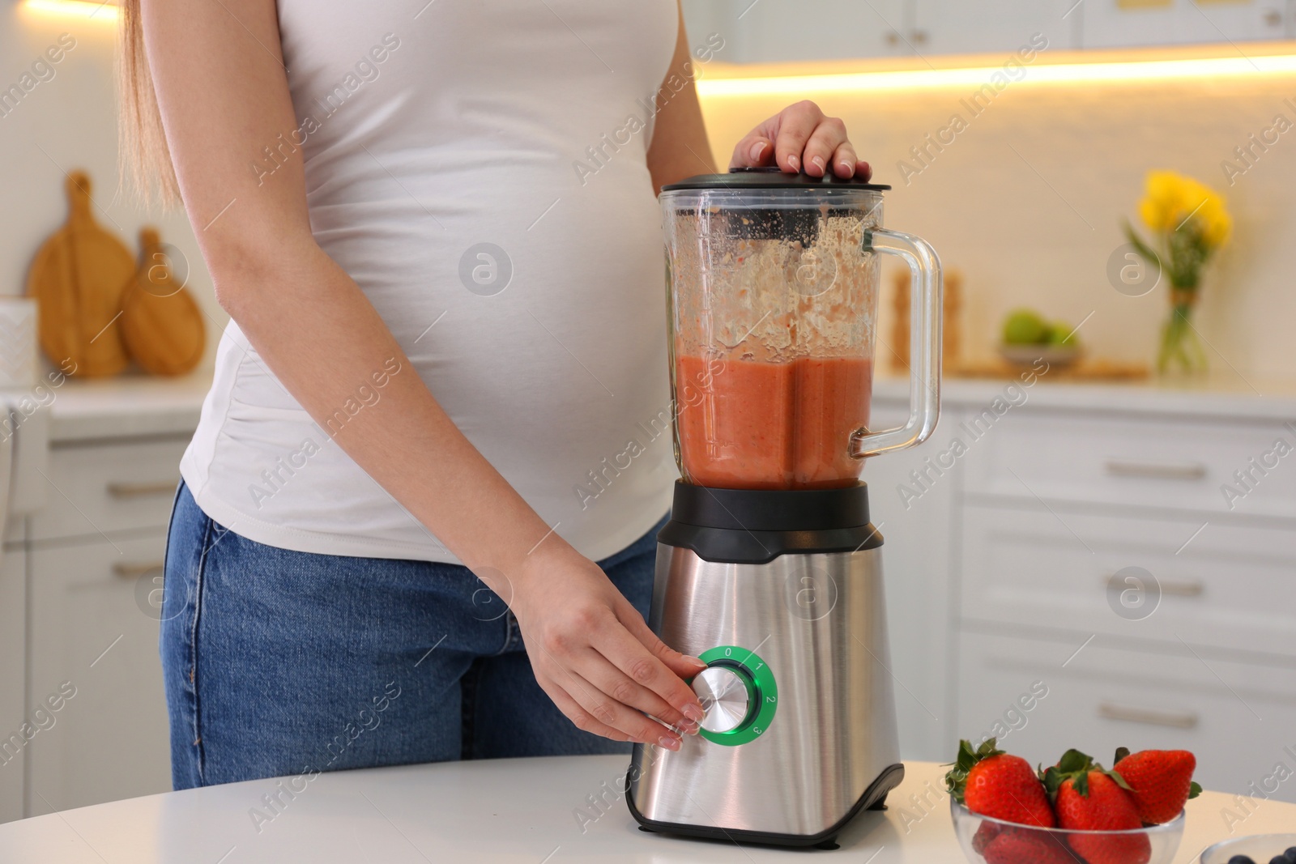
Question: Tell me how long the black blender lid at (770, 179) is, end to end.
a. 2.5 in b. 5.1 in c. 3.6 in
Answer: b

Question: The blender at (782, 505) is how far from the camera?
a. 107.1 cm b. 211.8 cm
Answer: a

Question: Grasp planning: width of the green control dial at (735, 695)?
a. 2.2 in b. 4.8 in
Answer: a

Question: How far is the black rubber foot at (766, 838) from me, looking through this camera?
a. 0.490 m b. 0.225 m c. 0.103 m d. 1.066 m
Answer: d

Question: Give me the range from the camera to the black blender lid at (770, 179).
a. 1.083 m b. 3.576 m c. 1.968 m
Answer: a

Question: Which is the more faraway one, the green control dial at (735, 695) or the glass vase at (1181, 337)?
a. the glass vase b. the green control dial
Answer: a

